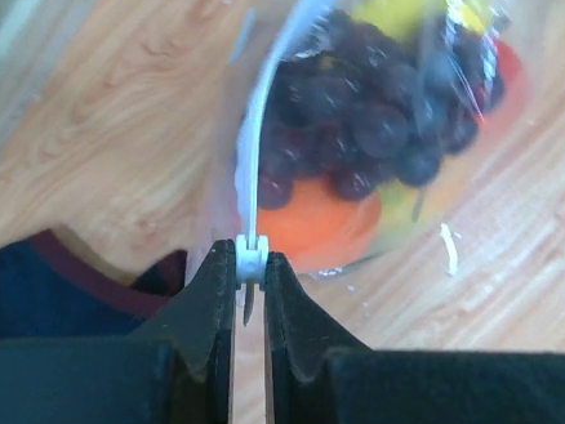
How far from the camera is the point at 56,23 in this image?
13.86 inches

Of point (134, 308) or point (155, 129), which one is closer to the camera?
point (134, 308)

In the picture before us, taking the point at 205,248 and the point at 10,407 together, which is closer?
the point at 10,407

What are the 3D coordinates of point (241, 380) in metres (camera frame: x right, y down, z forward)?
(-0.029, 0.121, 0.363)

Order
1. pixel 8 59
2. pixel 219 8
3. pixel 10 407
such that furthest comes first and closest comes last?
pixel 219 8 → pixel 8 59 → pixel 10 407

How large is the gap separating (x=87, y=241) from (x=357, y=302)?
0.669 feet

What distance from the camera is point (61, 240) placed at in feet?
1.223

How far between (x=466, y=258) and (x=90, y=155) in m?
0.283

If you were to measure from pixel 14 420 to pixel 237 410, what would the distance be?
0.356 metres

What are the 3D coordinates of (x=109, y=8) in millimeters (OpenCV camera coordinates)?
(-134, -157, 375)

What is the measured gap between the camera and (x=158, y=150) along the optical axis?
1.215 ft

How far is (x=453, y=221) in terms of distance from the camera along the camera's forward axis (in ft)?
1.172

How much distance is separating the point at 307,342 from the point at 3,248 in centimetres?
34.7

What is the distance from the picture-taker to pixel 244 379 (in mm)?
362

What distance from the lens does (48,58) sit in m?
0.367

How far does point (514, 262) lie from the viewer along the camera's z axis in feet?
1.163

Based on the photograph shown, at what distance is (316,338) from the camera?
8.4 centimetres

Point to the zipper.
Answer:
(247, 152)
